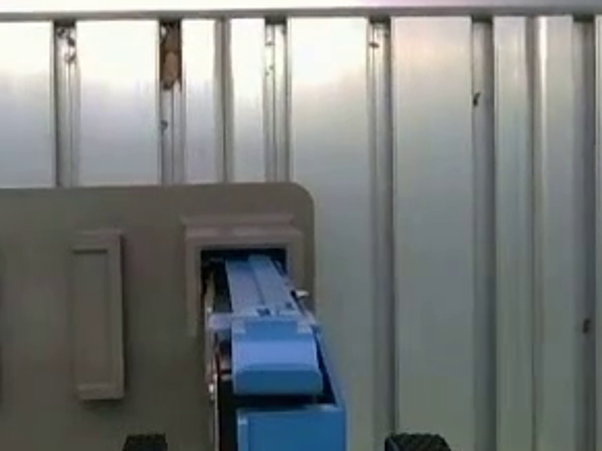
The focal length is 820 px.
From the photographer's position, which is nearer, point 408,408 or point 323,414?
point 323,414

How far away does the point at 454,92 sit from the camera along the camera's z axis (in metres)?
0.320

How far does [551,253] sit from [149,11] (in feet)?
0.595

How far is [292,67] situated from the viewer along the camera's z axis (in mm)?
311

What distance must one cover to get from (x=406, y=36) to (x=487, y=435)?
15.9 centimetres

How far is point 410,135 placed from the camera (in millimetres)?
320

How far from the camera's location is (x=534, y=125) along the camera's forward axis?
32.7 centimetres

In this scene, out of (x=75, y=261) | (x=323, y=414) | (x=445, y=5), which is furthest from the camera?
(x=445, y=5)

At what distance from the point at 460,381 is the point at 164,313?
11.8 cm

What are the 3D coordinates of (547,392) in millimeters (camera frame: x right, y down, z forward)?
(95, 64, 337)

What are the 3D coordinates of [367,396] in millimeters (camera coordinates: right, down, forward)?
(25, 65, 328)

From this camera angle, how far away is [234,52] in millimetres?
308

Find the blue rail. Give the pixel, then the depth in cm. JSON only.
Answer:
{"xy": [286, 445], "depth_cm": 15.9}

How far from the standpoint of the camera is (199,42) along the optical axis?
30.6 centimetres

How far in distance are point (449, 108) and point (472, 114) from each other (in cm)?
1.0

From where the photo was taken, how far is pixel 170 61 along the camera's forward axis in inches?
12.19

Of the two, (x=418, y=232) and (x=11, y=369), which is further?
(x=418, y=232)

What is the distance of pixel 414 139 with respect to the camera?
320 mm
